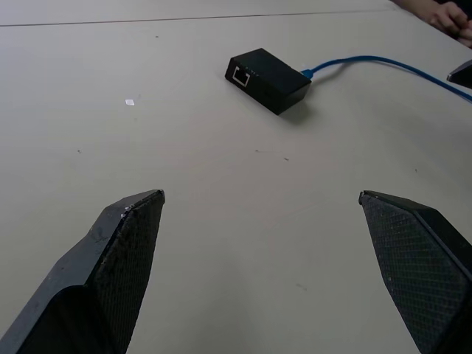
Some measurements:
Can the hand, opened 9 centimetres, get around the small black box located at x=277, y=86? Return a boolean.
true
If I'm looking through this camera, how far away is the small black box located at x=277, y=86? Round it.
9 inches
